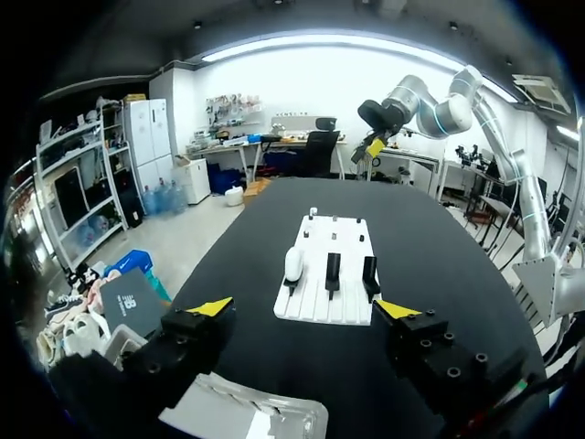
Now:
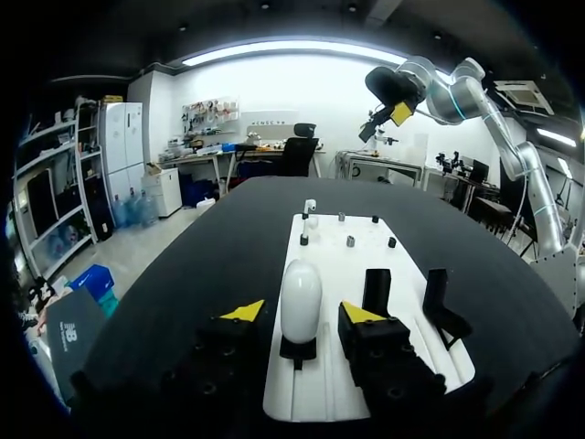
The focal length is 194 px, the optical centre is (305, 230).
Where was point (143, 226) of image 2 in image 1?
[173, 213]
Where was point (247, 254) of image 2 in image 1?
[272, 242]
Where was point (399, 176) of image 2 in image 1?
[419, 168]
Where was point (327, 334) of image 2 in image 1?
[307, 283]
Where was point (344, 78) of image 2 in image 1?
[365, 68]
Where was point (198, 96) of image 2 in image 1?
[221, 90]
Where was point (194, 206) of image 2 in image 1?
[222, 193]
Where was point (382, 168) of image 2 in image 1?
[401, 160]
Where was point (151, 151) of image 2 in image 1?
[178, 143]
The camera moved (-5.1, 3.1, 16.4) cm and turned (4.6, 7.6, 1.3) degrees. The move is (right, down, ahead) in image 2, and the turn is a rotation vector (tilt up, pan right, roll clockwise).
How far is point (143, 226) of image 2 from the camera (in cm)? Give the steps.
Match in image 1: (173, 213)
Lens distortion: too large to triangulate
Estimated depth: about 190.3 cm
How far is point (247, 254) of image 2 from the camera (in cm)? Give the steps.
Match in image 1: (272, 242)
Lens distortion: small
With the camera's turn undone = (272, 242) rotated by (-4.6, -7.6, -1.3) degrees = (245, 259)
Shift in y = 259 - 254 = 5 px, too small to triangulate
Estimated depth: about 23.5 cm
